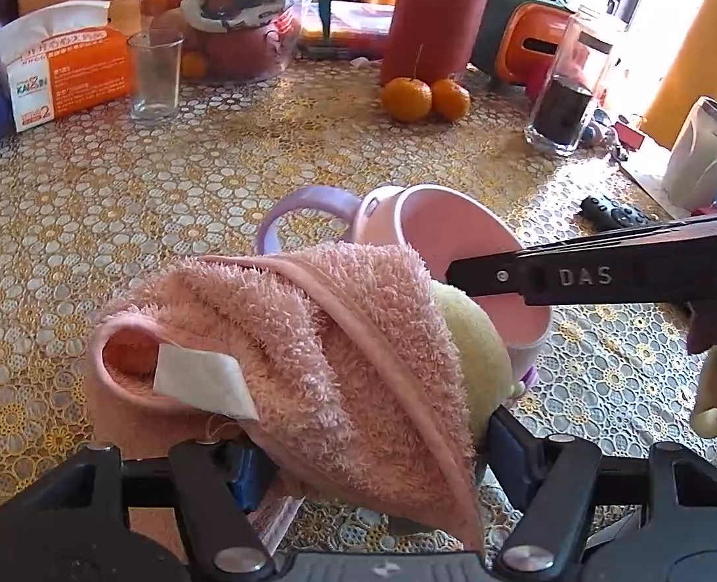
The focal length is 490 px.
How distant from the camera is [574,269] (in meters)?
0.154

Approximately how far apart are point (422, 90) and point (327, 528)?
0.417 meters

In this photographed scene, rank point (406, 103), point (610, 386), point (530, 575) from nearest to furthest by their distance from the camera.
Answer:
1. point (530, 575)
2. point (610, 386)
3. point (406, 103)

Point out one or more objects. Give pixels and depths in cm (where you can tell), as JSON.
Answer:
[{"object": "pink cup", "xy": [456, 234], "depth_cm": 22.7}, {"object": "pale yellow sponge", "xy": [478, 346], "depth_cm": 12.2}, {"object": "fluffy pink towel", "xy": [311, 333], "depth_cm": 11.0}, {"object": "purple handle", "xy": [297, 210]}]

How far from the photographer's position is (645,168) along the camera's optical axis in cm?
55.8

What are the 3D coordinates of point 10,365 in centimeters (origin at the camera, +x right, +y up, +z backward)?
(-19.6, -4.1, -22.3)

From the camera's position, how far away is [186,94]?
1.516 ft

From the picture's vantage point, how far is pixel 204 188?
14.04 inches

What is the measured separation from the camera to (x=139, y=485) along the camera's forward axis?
0.084 metres

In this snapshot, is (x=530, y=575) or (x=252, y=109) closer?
(x=530, y=575)

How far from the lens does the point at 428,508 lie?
0.115m

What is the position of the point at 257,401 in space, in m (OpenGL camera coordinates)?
(-0.022, -0.024, -0.105)

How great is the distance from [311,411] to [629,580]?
72 millimetres

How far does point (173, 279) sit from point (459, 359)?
0.248ft

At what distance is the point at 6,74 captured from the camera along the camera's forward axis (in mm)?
329

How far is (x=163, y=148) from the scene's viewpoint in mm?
386

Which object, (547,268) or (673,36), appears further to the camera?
(673,36)

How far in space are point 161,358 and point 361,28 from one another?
584 millimetres
